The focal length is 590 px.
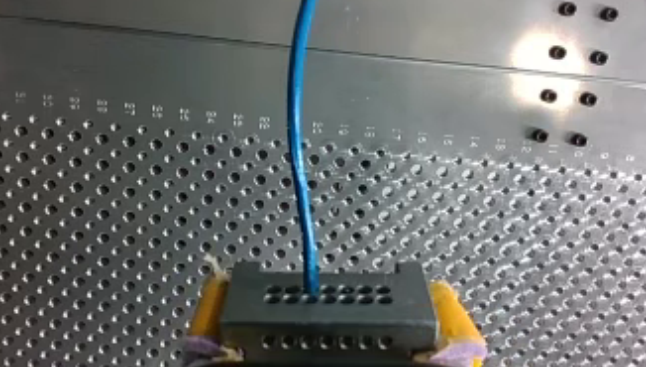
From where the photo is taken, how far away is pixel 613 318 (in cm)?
49.6

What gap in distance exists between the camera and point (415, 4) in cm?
42.7

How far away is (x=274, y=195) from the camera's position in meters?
0.467

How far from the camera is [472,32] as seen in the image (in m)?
0.433

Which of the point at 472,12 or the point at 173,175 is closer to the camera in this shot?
the point at 472,12

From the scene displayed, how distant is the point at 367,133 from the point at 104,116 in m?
0.197

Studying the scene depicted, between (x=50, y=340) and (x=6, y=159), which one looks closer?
(x=6, y=159)

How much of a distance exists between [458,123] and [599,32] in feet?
0.378

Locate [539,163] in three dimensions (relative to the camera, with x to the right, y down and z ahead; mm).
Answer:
(166, -15, 459)

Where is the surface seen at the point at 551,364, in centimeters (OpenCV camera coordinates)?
(19.6, 15.5, 50.8)

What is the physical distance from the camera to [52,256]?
47.9 cm

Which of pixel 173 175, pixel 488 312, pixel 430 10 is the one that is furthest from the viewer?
pixel 488 312

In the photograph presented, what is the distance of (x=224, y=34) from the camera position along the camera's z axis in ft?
1.416

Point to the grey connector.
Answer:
(325, 298)

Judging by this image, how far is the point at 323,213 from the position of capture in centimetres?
46.9

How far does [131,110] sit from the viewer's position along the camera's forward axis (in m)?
0.446

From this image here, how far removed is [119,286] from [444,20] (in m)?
0.326

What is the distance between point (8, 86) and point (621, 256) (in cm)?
48.8

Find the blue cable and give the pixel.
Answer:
(298, 133)
